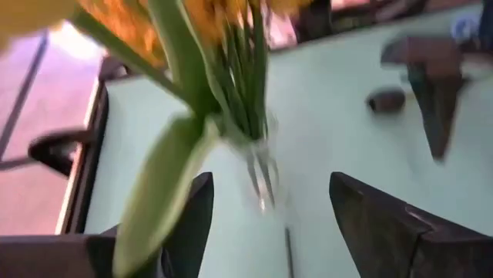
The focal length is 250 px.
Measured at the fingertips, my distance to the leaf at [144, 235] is 6.4 centimetres.
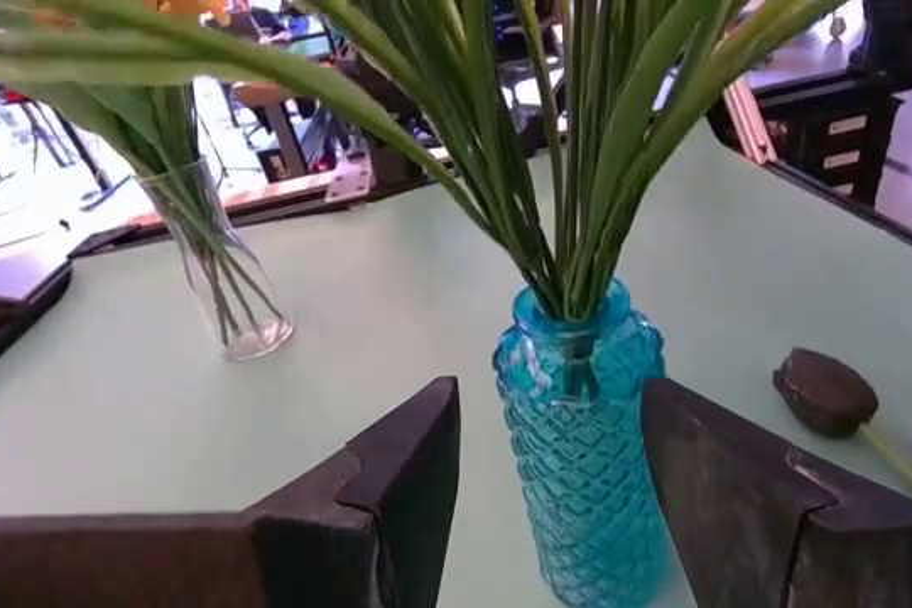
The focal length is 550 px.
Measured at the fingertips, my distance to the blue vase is 3.0 centimetres.
